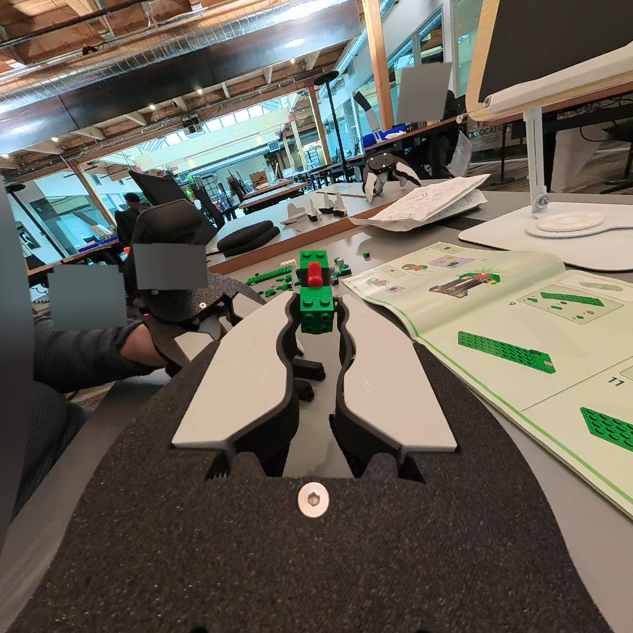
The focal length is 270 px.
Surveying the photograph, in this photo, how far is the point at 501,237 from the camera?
1.225 ft

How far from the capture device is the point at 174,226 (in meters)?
0.188

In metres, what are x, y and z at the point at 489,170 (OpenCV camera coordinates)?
(2.608, -2.196, 3.998)

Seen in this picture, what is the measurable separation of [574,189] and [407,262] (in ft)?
9.973

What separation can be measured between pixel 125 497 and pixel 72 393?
2.407m

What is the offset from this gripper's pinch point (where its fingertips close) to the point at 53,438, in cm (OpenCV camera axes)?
(-25.9, 13.0, 11.7)

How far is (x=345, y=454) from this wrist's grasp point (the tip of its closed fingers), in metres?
0.106

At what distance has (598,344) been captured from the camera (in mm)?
185

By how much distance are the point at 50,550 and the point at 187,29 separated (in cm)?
530.3

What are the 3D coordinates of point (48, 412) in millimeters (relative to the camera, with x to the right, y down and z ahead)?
(-269, 97, 266)

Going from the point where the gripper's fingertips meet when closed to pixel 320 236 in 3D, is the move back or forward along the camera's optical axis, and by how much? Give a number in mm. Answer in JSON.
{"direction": "forward", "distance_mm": 533}

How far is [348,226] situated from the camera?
0.679 metres

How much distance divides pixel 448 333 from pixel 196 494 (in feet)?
0.774

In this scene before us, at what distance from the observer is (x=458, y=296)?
262 millimetres

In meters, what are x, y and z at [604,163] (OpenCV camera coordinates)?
(2.903, -1.549, 2.681)

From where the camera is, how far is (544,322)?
21.6cm

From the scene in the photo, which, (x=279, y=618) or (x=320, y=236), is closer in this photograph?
(x=279, y=618)

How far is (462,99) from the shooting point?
3.010m

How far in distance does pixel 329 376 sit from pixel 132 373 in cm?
22.8

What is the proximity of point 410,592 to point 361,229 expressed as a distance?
66.4cm

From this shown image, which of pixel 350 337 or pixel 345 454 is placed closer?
pixel 350 337

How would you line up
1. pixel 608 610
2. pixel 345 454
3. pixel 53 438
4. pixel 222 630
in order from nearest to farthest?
pixel 222 630, pixel 608 610, pixel 345 454, pixel 53 438

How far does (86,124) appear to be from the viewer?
13.359 ft

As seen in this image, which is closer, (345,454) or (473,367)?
(345,454)

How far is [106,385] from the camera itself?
6.051 feet

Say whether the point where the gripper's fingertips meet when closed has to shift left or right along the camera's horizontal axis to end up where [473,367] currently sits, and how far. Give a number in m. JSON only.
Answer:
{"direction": "right", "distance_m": 0.118}

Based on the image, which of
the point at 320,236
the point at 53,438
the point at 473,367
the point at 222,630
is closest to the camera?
the point at 222,630
